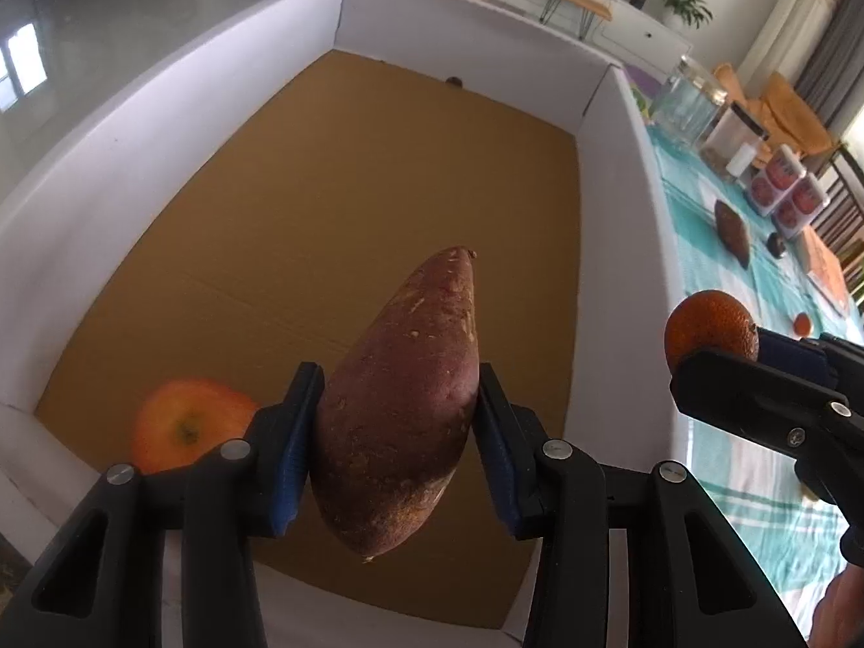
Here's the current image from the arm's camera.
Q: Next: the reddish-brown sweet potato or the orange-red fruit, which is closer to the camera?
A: The reddish-brown sweet potato
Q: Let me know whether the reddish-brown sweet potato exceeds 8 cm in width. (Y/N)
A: N
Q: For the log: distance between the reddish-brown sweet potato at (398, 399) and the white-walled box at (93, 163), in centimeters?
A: About 19 cm
